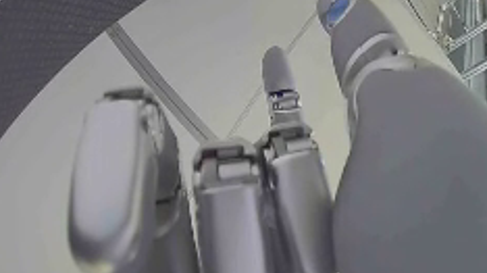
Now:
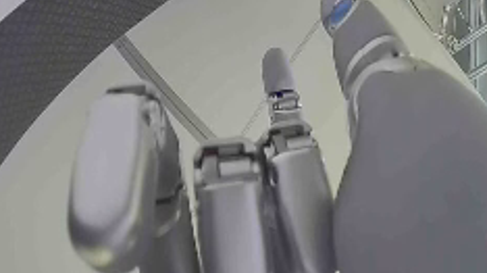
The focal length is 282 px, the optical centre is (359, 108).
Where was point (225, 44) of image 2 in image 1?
[219, 36]
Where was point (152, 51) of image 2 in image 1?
[146, 41]
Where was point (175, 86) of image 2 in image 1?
[168, 76]
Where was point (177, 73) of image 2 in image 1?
[170, 64]
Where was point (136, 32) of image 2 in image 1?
[129, 20]
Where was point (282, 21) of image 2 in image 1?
[276, 14]
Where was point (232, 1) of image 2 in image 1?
out of view
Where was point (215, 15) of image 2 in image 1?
[209, 6]
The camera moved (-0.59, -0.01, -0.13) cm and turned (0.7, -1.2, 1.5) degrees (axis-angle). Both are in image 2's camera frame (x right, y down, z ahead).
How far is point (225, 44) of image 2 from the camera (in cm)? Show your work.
Match in image 1: (219, 36)
Lens distortion: too large to triangulate
Depth ≈ 104.2 cm
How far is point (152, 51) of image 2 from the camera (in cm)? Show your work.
Match in image 1: (146, 41)
Lens distortion: too large to triangulate
Depth ≈ 80.8 cm
